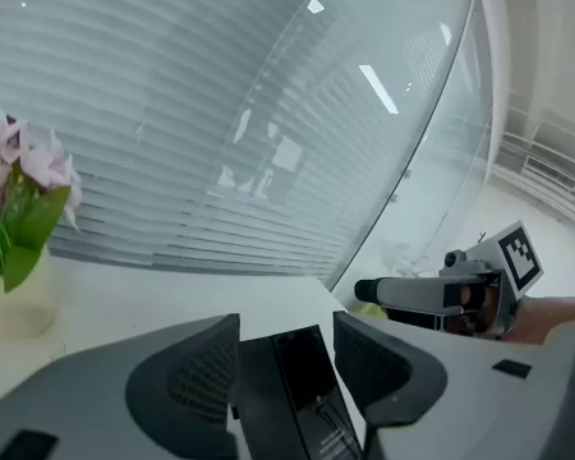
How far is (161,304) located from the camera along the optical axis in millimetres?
249

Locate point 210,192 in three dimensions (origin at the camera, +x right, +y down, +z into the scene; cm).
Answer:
(-13.2, -6.4, 31.3)

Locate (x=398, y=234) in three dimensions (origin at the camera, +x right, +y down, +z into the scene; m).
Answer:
(0.500, 0.024, 0.805)

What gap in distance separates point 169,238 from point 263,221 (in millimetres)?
188

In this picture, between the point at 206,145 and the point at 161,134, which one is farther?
the point at 206,145

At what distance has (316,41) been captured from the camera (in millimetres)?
250

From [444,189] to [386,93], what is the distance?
874mm

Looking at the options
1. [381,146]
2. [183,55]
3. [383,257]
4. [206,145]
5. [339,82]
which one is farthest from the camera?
[383,257]

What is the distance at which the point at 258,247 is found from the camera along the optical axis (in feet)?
1.435

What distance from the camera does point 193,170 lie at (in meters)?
0.279

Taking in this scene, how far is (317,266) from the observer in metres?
0.602

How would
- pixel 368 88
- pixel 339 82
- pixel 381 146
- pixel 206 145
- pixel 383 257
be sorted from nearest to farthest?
1. pixel 206 145
2. pixel 339 82
3. pixel 368 88
4. pixel 381 146
5. pixel 383 257

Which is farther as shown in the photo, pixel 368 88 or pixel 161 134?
pixel 368 88

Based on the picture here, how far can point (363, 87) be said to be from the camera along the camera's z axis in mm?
347

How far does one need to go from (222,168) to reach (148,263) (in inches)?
8.83

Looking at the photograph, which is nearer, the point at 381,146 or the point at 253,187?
the point at 253,187

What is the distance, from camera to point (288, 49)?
0.787 ft

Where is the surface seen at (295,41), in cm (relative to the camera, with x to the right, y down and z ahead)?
(1.3, -30.9, 23.7)

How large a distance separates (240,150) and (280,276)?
1.119 ft

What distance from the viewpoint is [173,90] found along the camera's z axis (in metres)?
0.202

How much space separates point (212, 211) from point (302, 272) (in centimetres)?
34.5

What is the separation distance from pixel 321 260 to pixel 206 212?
0.386m

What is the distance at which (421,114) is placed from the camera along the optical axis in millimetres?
488
